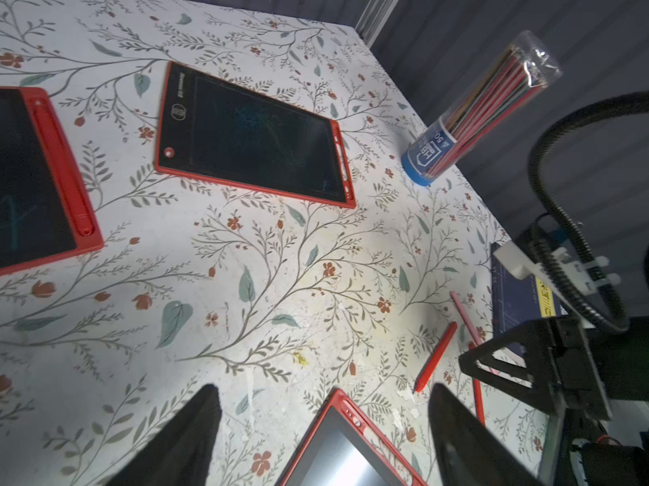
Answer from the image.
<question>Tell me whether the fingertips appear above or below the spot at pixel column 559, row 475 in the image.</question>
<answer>above</answer>
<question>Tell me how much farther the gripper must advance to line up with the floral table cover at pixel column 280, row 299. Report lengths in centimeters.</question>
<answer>roughly 13.9 cm</answer>
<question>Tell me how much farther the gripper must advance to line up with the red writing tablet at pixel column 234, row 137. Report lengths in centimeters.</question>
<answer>roughly 25.3 cm</answer>
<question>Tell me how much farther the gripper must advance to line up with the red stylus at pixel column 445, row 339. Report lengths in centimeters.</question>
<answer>roughly 17.9 cm</answer>
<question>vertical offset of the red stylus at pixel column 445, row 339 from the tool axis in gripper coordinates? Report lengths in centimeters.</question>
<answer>15.7 cm down</answer>
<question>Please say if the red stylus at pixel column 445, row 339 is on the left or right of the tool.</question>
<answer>right</answer>
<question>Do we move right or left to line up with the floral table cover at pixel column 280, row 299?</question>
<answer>left</answer>
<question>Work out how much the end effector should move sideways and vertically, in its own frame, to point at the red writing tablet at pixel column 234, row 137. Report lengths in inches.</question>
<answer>3.8 in left; 1.9 in up</answer>
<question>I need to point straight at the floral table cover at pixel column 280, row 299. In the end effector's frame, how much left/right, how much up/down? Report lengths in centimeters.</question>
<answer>3.8 cm left; 6.8 cm down</answer>
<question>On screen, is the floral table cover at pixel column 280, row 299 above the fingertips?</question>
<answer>yes</answer>
